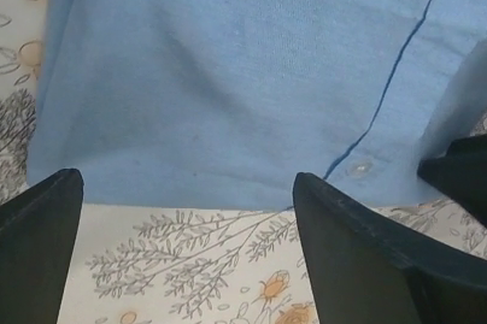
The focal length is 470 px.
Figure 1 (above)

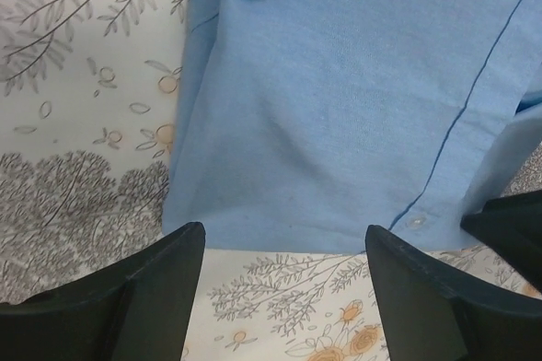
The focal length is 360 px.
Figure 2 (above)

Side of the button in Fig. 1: right.
